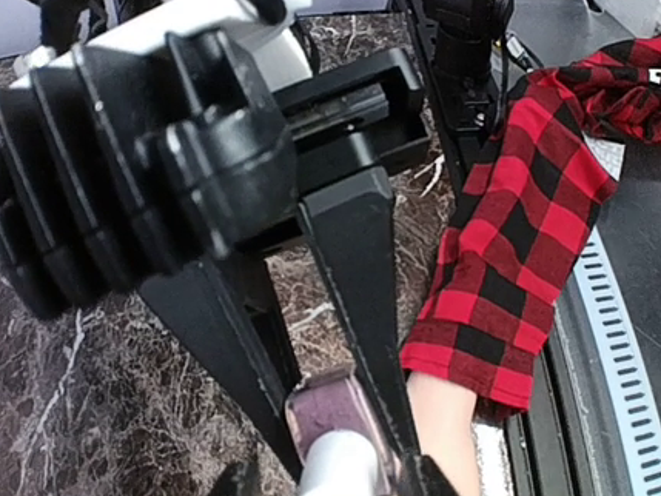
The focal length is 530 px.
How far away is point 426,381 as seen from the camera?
1.110ft

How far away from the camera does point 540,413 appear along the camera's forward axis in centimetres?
35.8

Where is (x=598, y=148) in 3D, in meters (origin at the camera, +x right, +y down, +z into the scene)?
(0.267, -0.094, 0.474)

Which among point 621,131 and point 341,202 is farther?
point 621,131

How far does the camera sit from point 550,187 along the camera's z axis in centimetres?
44.1

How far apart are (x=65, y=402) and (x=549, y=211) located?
430 millimetres

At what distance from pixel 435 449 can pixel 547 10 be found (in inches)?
24.01

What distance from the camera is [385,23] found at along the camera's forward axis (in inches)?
24.88

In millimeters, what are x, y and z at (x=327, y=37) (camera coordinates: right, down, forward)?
(-3, -258, 616)

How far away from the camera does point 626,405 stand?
35.1 cm

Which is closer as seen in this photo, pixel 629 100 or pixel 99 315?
pixel 99 315

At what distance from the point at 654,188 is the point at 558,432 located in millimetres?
271

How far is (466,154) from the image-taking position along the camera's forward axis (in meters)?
0.498

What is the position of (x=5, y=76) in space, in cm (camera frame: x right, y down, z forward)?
(-46.1, -23.5, 62.3)

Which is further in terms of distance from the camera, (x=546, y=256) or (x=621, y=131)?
(x=621, y=131)

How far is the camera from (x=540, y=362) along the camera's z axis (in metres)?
0.384

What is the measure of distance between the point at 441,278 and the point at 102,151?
36.6cm

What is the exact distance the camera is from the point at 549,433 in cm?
35.1

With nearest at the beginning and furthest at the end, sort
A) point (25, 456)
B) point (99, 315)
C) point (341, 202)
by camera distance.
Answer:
point (341, 202) < point (25, 456) < point (99, 315)

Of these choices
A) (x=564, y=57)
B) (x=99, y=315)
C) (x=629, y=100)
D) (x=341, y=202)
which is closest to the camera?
(x=341, y=202)

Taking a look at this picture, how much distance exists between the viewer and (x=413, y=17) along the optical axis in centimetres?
63.4

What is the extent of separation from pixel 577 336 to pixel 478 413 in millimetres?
104

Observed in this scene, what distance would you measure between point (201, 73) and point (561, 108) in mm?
471
